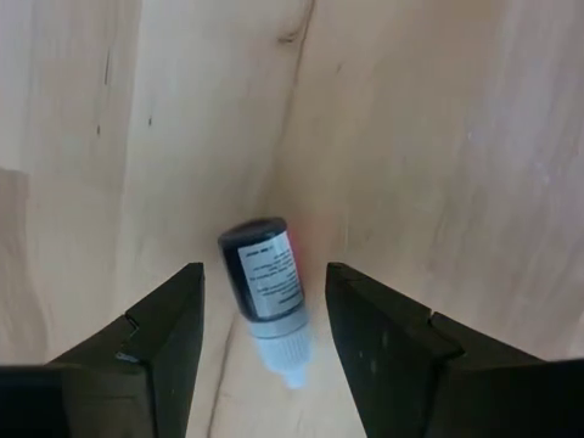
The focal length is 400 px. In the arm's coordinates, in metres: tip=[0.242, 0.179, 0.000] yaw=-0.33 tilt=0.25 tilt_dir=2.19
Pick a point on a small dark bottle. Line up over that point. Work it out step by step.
Small dark bottle: at (267, 290)
Going straight down, the gripper lands at: (272, 283)
Error right in the image ≈ 0.000 m
Error up in the image ≈ 0.001 m
Image right, in the arm's axes = (cos(yaw), sin(yaw)) = (cos(-0.33), sin(-0.33)) = (0.946, -0.324)
Image up, in the arm's axes = (-sin(yaw), cos(yaw)) = (0.324, 0.946)
Move = error right · image right + error up · image up = 0.000 · (0.946, -0.324) + 0.001 · (0.324, 0.946) = (0.000, 0.001) m
Target = tip + move = (0.242, 0.179) + (0.000, 0.001) = (0.242, 0.180) m
Length of the move = √(0.000² + 0.001²) = 0.001 m
Lined up before the move (within 0.02 m)? 0.001 < 0.02, so yes
